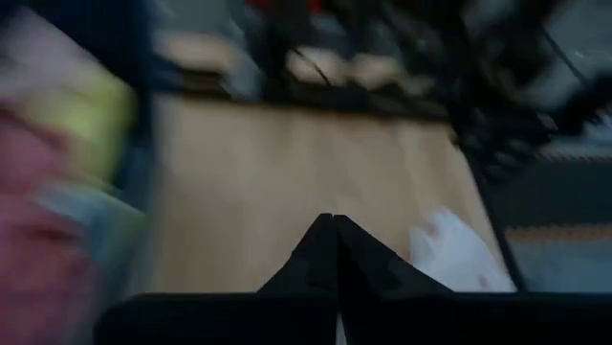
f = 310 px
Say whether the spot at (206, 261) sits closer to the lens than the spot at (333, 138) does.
Yes.
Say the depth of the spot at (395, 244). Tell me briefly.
I'd say 0.433m.
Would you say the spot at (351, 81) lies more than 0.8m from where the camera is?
No.
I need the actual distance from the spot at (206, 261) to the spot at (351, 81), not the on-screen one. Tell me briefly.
Somewhere around 0.407m.
